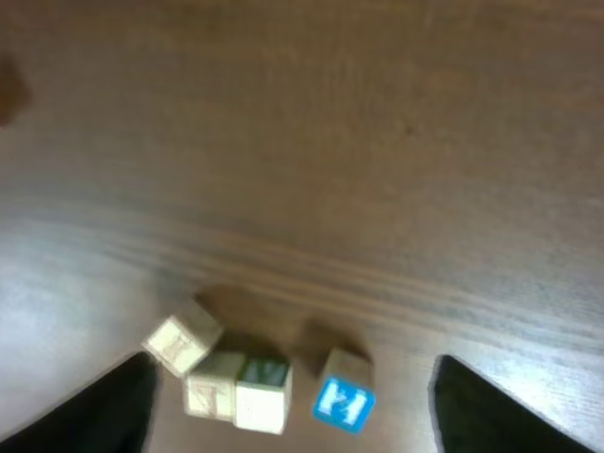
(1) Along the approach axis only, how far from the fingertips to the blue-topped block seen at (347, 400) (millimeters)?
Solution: Roughly 97 mm.
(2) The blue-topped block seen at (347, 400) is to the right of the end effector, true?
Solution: Yes.
